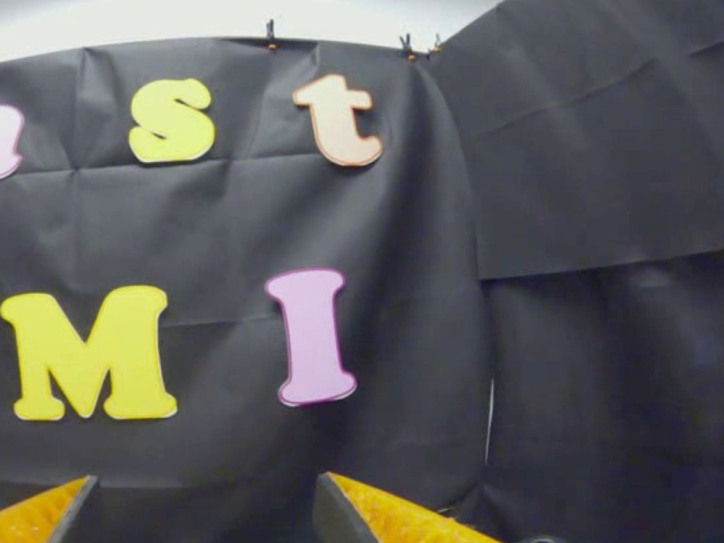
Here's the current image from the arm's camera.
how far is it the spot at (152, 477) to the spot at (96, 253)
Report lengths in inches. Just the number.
20.4

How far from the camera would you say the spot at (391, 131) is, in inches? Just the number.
39.8

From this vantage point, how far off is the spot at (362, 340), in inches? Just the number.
34.5

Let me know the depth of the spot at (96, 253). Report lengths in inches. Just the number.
26.7

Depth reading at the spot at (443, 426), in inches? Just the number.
36.1

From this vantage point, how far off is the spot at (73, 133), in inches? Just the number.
27.3

